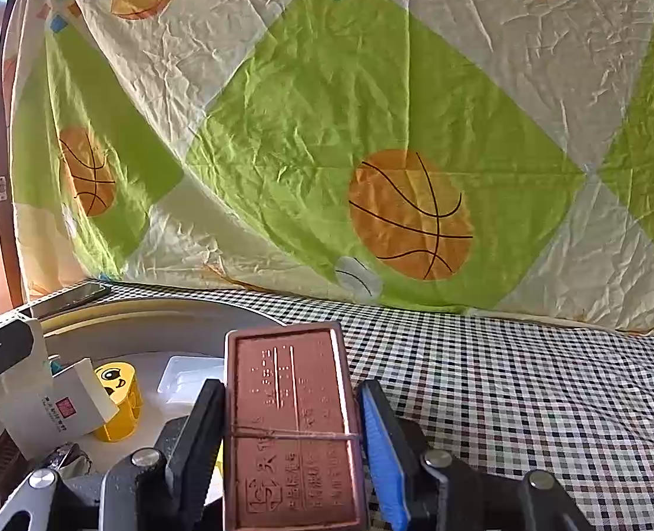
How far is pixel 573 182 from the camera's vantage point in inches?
14.57

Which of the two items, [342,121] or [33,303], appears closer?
[342,121]

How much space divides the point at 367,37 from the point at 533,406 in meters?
0.435

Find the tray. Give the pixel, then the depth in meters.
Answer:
(144,317), 0.316 meters

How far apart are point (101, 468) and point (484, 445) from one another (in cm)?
27.4

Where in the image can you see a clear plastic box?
(191, 378)

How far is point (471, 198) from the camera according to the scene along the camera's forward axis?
40.7 cm

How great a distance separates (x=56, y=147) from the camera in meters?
0.499

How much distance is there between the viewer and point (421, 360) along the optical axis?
1.165 ft

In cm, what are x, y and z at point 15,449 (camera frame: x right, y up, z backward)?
(-20.5, -11.9, -14.9)

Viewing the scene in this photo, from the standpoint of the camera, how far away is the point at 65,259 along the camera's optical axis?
1.912 ft

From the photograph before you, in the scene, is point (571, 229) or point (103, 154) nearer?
point (571, 229)

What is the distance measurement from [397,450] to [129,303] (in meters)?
0.308

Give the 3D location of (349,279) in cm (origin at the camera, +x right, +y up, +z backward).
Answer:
(3.0, -1.8, -48.9)

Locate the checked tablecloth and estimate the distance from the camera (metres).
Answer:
(550, 420), 0.248 metres

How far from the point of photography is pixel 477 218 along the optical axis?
41.2 cm

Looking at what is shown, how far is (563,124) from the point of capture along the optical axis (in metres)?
0.355

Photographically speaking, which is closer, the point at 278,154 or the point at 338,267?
the point at 278,154

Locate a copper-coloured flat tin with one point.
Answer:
(294, 431)

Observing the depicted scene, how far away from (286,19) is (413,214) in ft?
0.986

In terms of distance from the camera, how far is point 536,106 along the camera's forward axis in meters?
0.358
